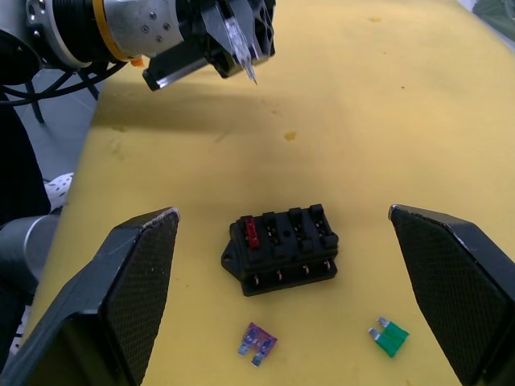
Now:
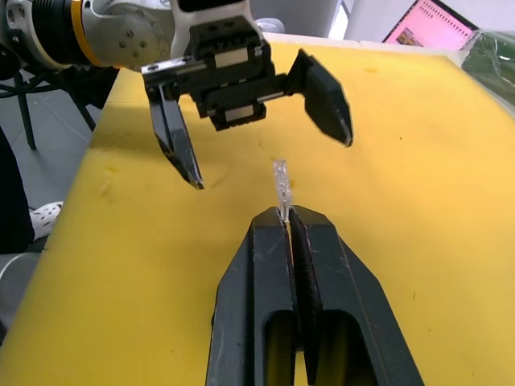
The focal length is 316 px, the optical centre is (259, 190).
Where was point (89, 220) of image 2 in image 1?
[103, 177]
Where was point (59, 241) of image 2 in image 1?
[77, 196]
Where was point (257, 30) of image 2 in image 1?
out of view
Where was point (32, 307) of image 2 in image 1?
[61, 253]
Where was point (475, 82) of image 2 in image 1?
[484, 26]
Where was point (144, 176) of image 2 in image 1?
[151, 134]
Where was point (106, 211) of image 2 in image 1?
[118, 167]
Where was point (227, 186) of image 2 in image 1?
[230, 141]
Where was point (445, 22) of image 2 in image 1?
out of view
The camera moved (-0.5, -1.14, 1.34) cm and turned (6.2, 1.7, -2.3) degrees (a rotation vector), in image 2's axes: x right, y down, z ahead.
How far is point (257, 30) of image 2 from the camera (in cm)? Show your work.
Same point in image 1: out of view, so can't triangulate
Depth ≈ 18.2 cm
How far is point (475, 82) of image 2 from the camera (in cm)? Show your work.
Same point in image 1: (484, 26)
Lens distortion: small
Corrected for the turn = (484, 26) rotated by (-6.2, -1.7, 2.3) degrees = (466, 78)
Shift in x = 466 - 475 = -9 px, too small to triangulate
Depth ≈ 50.2 cm
